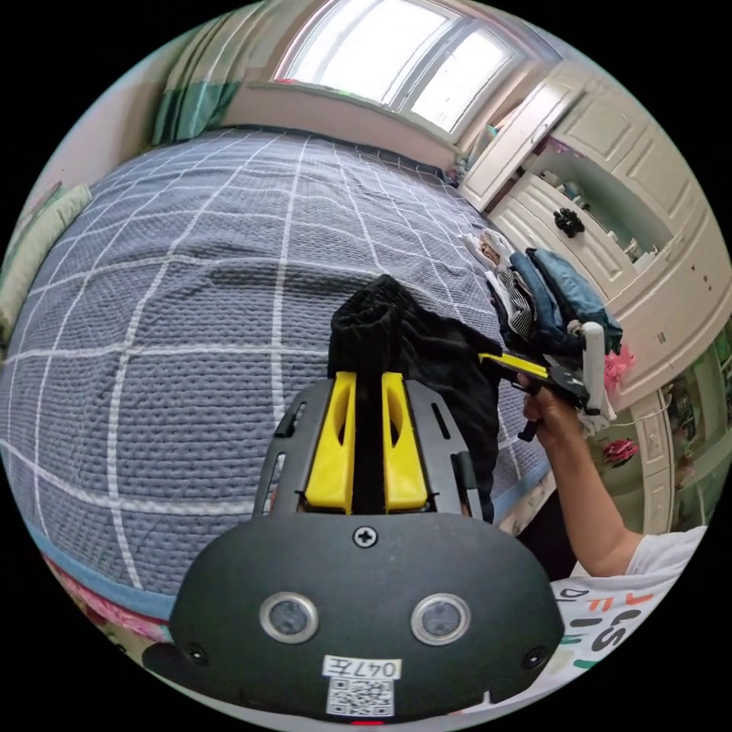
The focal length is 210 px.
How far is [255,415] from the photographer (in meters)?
0.202

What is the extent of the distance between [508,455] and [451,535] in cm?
39.8

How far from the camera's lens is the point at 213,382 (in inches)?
7.68

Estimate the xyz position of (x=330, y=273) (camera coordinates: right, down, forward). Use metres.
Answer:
(-0.065, -0.160, 0.327)

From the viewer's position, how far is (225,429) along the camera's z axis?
18.1cm

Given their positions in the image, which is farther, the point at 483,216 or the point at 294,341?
the point at 483,216

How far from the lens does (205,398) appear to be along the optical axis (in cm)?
18.4

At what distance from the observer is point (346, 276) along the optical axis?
1.113 ft

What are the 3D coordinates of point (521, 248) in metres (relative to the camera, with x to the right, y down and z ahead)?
(0.996, -0.803, 1.058)

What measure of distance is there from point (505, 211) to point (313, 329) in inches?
66.76

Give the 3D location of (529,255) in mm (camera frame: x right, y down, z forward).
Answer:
(498, -361, 500)

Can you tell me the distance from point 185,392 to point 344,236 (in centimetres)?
43.2

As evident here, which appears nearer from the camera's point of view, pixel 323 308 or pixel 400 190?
pixel 323 308

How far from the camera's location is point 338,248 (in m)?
0.401

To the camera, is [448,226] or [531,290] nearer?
[531,290]

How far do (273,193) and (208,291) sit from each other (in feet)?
1.261

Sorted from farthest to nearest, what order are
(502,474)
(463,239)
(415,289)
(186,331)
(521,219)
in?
(521,219) > (463,239) > (415,289) > (502,474) > (186,331)

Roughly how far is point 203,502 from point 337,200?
72.7 cm

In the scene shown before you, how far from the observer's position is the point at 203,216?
281 millimetres

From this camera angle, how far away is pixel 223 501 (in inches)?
5.91

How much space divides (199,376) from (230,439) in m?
0.079

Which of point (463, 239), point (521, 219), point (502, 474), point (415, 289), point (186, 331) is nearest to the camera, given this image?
point (186, 331)

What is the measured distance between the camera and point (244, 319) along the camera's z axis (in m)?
0.246
